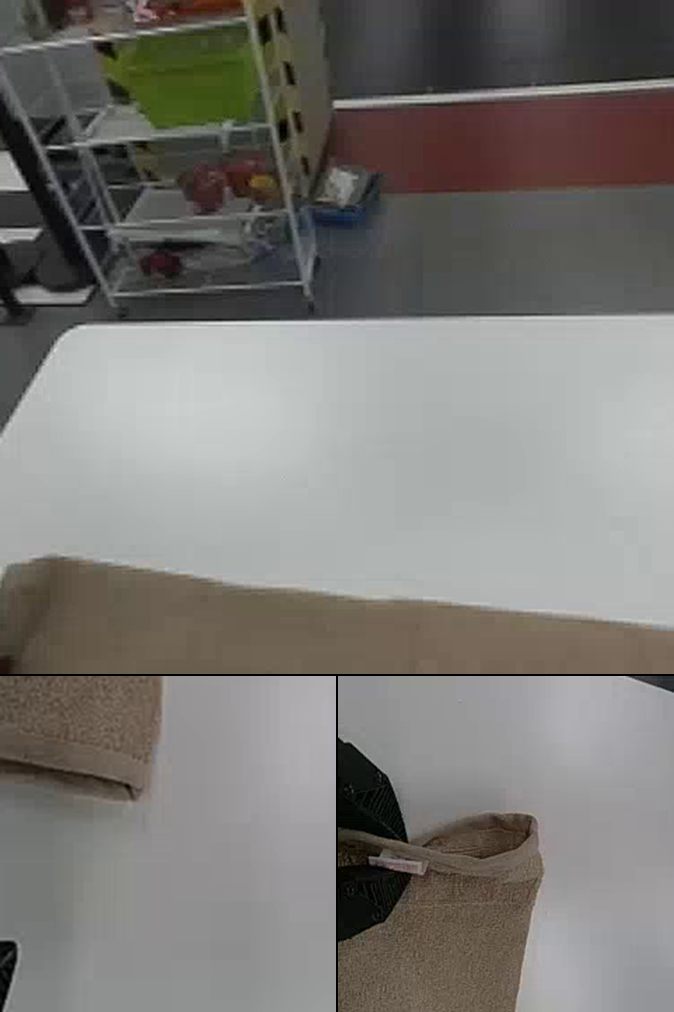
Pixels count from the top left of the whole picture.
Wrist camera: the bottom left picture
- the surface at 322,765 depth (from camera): 359 mm
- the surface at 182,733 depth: 324 mm
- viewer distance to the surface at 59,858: 273 mm
